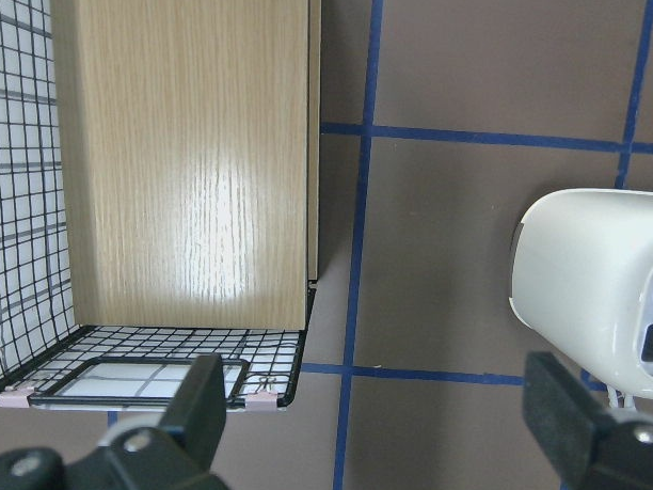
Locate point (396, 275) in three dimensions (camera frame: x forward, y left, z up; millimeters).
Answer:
(478, -68, -30)

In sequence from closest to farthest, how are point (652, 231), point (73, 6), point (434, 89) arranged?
point (652, 231) → point (73, 6) → point (434, 89)

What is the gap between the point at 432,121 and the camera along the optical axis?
46.1cm

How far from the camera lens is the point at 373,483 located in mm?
503

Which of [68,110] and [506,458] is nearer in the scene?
[68,110]

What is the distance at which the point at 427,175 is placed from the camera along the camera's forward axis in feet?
1.53

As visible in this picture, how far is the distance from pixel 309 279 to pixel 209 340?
0.352 ft

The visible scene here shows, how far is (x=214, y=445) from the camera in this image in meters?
0.13

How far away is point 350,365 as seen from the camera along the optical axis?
0.49 meters

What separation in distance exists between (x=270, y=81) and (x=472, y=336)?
1.001 ft

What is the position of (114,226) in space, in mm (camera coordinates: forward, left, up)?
(401, 171, 15)

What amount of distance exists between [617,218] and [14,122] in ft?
1.42

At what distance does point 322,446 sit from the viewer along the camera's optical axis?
49.9 cm

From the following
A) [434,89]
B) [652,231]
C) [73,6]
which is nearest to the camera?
[652,231]

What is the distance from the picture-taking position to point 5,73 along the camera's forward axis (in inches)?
13.97

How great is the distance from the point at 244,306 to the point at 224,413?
300mm

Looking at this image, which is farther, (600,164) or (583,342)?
(600,164)

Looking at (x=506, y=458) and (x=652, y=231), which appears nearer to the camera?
(x=652, y=231)

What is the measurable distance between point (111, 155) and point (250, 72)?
0.13 metres

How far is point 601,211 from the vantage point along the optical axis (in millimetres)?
346

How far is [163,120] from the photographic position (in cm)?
39.3

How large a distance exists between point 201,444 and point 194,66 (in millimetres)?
340

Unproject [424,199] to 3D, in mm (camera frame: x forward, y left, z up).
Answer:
(469, -93, 44)
